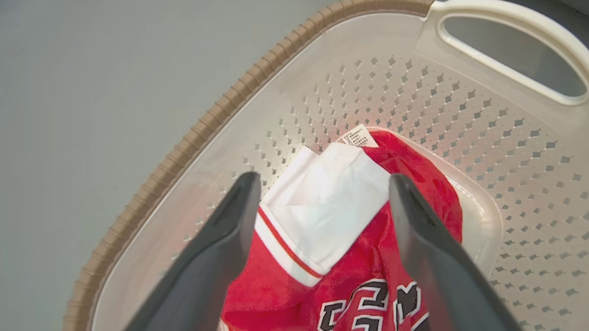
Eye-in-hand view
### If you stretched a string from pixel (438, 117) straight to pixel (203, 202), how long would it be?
about 0.192 metres

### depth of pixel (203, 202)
about 0.204 metres

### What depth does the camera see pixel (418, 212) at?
about 0.087 metres

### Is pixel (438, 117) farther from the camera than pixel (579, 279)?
yep

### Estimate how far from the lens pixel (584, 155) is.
about 0.186 metres

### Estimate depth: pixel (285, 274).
about 0.212 metres

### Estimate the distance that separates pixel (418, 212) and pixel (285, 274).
about 0.144 metres

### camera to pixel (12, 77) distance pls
about 0.406 metres

